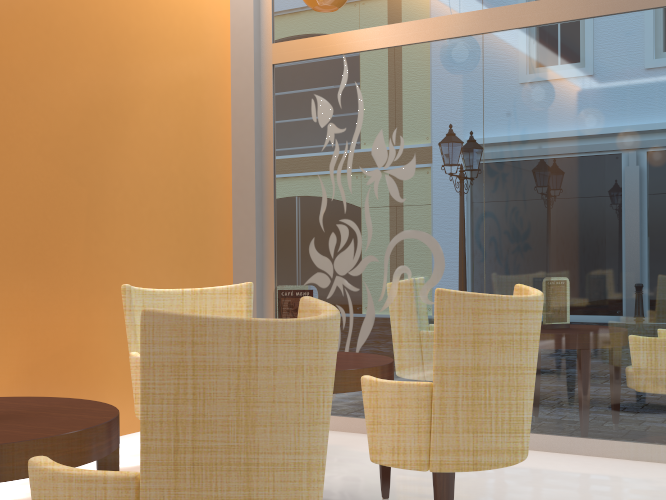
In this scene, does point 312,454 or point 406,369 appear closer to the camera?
point 312,454

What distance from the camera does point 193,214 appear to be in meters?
5.89

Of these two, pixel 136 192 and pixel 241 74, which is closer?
pixel 136 192

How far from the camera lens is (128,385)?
534 cm

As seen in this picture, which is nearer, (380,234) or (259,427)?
(259,427)

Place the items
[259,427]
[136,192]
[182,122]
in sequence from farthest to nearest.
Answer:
[182,122]
[136,192]
[259,427]

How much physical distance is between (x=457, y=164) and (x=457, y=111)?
0.33m

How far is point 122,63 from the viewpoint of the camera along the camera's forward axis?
536 cm

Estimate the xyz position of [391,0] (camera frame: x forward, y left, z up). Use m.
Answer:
(5.71, -0.38, 1.60)

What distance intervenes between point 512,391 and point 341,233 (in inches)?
110

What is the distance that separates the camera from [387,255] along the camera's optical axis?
571 cm

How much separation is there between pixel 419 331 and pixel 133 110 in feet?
7.31

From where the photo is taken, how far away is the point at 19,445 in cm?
216

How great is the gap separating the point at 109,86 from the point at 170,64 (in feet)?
1.91

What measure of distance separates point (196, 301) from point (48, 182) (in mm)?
1027

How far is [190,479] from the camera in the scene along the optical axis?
5.93 ft

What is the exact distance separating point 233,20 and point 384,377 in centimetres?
342

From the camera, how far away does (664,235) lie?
4.83 metres

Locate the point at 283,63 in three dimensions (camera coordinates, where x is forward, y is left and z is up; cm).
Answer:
(614, 34, 128)

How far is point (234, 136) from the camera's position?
624 centimetres

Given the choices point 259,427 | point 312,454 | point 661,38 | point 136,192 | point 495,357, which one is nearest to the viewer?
point 259,427

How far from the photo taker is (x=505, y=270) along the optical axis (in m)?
5.30

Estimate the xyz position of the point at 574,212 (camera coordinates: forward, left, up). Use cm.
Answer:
(509, -139, 22)
